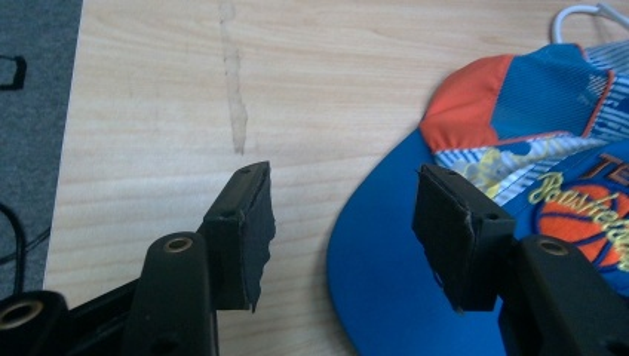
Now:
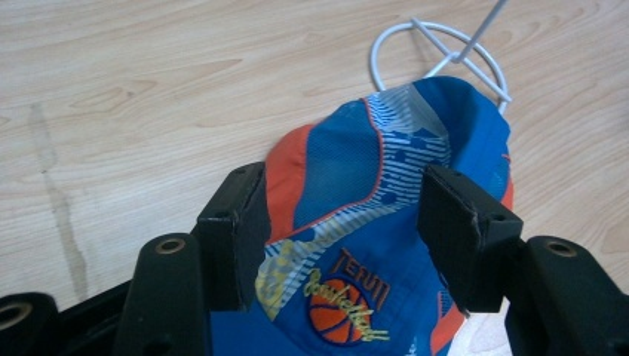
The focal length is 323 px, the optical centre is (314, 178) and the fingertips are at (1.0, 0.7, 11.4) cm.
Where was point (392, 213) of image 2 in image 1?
out of view
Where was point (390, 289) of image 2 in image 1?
out of view
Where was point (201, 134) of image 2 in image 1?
[377, 39]
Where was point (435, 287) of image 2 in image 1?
out of view
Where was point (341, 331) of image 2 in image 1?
[589, 248]
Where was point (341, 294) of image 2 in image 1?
[601, 203]
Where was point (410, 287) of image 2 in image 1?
out of view
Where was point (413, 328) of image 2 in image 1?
out of view
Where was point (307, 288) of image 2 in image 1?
[536, 194]
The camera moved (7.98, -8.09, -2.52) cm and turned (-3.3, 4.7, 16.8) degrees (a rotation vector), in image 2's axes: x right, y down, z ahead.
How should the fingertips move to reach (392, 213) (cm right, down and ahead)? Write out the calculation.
Match in image 1: out of view, so can't triangulate
Depth by eye ~ 16.1 cm
Right of the camera = (x - centre x) * depth / focal length = (392 - 314) * 16.1 / 323 = 3.9 cm
Down from the camera = (y - centre y) * depth / focal length = (213 - 178) * 16.1 / 323 = 1.7 cm
From the fingertips = (right, down, depth) - fingertips = (3.9, 1.7, 16.1) - (1.0, 0.7, 11.4) = (2.9, 1.0, 4.7) cm
Between the fingers? no
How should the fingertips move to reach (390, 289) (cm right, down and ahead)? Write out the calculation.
Match in image 1: out of view, so can't triangulate
Depth by eye ~ 14.3 cm
Right of the camera = (x - centre x) * depth / focal length = (390 - 314) * 14.3 / 323 = 3.4 cm
Down from the camera = (y - centre y) * depth / focal length = (289 - 178) * 14.3 / 323 = 4.9 cm
From the fingertips = (right, down, depth) - fingertips = (3.4, 4.9, 14.3) - (1.0, 0.7, 11.4) = (2.4, 4.2, 2.9) cm
Between the fingers? no
